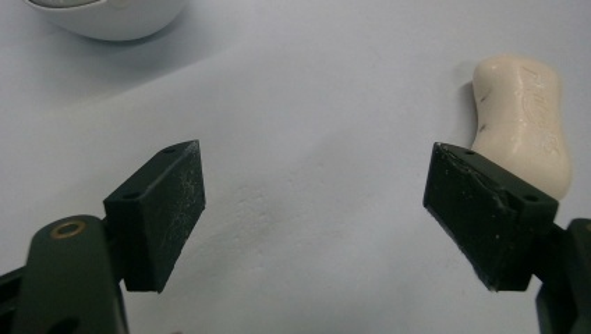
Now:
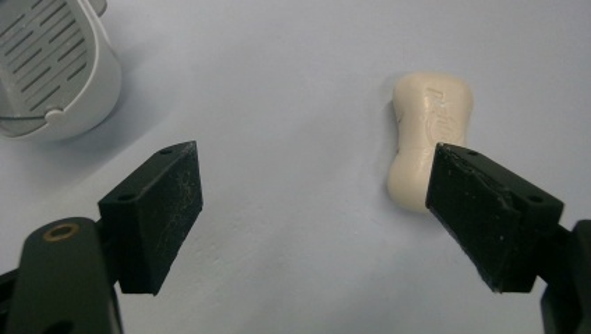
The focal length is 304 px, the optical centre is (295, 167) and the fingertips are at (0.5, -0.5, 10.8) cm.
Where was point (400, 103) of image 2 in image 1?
[486, 80]
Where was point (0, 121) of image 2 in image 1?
out of view
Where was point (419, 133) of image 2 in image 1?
[515, 108]
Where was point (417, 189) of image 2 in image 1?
[515, 162]
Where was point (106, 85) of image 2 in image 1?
out of view
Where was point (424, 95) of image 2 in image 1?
[518, 73]
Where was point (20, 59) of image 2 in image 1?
out of view
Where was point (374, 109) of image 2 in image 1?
[447, 90]
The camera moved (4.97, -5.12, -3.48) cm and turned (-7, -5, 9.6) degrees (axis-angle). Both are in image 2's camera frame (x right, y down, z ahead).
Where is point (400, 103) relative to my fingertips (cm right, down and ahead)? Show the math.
Same point in image 1: (486, 80)
Lens distortion: small
Without the rotation = (486, 80) rotated by (7, 5, -9.6) degrees = (514, -6)
Parallax in x = 514 - 400 = 114 px
Pixels from centre = 514 - 295 = 219 px
Depth = (focal length · move right - pixels from centre · move ahead) / parallax = (304 · 4.97 - 219 · (-3.48)) / 114 = (1510.88 - (-762.12)) / 114 = 2273 / 114 = 19.9 cm
Right of the camera = (x - centre x) · depth / focal length = (400 - 295) · 19.9 / 304 = 6.9 cm
Down from the camera = (y - centre y) · depth / focal length = (103 - 167) · 19.9 / 304 = -4.2 cm
Offset = (right, down, depth) - fingertips = (6.9, -4.2, 19.9) - (0.5, -0.5, 10.8) = (6.4, -3.7, 9.1) cm
Between the fingers? no
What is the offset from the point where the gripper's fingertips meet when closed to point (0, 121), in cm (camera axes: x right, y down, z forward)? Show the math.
Same point in image 1: out of view, so can't triangulate
Depth ≈ 17.5 cm
Right of the camera ≈ -17.2 cm
Down from the camera ≈ -2.7 cm
Offset = (right, down, depth) - fingertips = (-17.2, -2.7, 17.5) - (0.5, -0.5, 10.8) = (-17.7, -2.2, 6.7) cm
Between the fingers? no
